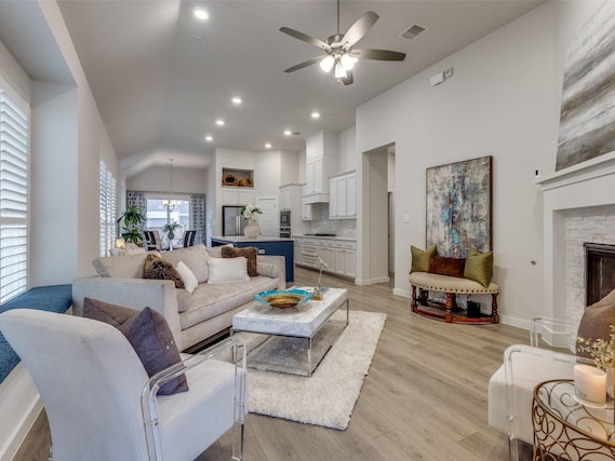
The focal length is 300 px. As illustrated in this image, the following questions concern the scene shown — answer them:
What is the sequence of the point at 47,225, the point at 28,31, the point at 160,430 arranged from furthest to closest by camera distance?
the point at 47,225, the point at 28,31, the point at 160,430

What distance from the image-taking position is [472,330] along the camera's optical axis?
10.7 ft

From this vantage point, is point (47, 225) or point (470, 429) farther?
point (47, 225)

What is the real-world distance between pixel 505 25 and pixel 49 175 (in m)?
4.88

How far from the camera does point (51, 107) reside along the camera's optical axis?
2634mm

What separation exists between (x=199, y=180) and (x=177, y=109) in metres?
6.25

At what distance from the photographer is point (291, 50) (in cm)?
395

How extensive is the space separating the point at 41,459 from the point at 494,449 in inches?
88.7

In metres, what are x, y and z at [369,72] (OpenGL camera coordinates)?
(0.93, 2.37, -4.52)

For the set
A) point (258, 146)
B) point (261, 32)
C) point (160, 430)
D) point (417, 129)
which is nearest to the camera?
point (160, 430)

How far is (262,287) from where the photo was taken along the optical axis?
355 cm

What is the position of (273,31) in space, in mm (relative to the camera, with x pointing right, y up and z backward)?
(-388, 2338, -3576)

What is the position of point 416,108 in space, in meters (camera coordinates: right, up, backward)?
(1.67, 1.86, -4.56)

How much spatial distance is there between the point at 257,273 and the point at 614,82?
374 centimetres

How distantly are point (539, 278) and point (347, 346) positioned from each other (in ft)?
7.25

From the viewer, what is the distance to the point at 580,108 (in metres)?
2.43

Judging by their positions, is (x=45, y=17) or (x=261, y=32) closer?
(x=45, y=17)

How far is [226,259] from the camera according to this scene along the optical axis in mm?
3709

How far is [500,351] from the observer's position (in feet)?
8.90

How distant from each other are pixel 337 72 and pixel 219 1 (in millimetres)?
1377

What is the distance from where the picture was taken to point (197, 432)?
4.12 feet

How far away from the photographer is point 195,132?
7.42m

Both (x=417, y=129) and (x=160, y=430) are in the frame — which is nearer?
(x=160, y=430)
